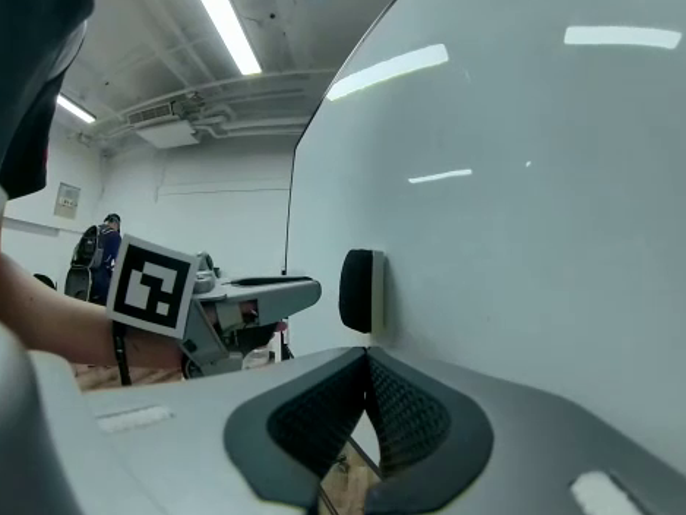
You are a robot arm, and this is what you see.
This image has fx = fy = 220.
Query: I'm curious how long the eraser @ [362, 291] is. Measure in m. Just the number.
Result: 0.114
